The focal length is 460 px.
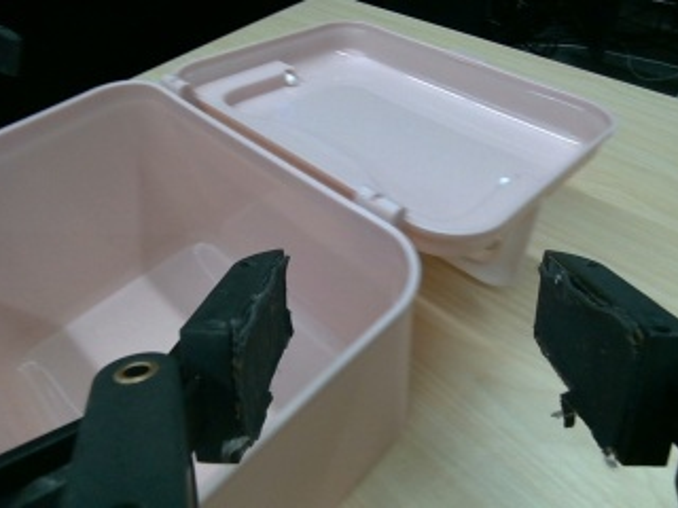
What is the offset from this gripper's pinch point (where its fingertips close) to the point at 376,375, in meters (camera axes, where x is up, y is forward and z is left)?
(-0.035, 0.046, 0.004)

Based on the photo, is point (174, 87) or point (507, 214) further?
point (174, 87)

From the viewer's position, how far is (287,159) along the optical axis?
0.216 m

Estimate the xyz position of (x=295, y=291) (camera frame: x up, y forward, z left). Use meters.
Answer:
(-0.022, 0.279, 0.025)

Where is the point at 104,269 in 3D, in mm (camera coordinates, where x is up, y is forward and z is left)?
(-10, 310, 152)

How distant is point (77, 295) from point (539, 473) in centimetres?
29.0

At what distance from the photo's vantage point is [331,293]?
23.4 cm

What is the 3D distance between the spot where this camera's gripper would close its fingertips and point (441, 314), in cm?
18.3

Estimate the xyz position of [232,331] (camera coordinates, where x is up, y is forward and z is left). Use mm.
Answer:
(-12, 71, 16)

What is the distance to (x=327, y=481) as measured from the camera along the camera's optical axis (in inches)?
7.28

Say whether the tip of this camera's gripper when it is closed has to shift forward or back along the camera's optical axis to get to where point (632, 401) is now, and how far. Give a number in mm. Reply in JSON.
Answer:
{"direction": "back", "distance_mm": 45}

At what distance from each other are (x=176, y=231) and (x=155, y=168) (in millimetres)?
54

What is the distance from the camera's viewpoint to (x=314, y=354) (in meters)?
0.275

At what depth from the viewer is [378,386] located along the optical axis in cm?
16.4

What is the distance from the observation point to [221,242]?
33.5cm

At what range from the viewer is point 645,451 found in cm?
6.8

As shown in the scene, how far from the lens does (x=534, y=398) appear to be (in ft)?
0.797

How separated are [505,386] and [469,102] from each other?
0.176 metres

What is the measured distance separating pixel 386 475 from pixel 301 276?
11.1 cm

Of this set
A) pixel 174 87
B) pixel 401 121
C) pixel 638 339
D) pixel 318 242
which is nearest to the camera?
pixel 638 339

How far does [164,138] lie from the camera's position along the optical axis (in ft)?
0.906

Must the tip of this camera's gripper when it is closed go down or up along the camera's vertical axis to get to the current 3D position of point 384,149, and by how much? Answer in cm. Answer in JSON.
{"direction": "up", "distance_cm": 6.6}

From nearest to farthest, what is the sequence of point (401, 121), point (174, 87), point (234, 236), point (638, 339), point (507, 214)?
1. point (638, 339)
2. point (507, 214)
3. point (174, 87)
4. point (401, 121)
5. point (234, 236)

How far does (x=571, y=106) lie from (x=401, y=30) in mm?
354

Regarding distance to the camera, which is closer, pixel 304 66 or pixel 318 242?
pixel 318 242

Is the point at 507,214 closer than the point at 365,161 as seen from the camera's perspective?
Yes

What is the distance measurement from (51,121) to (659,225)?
384 mm
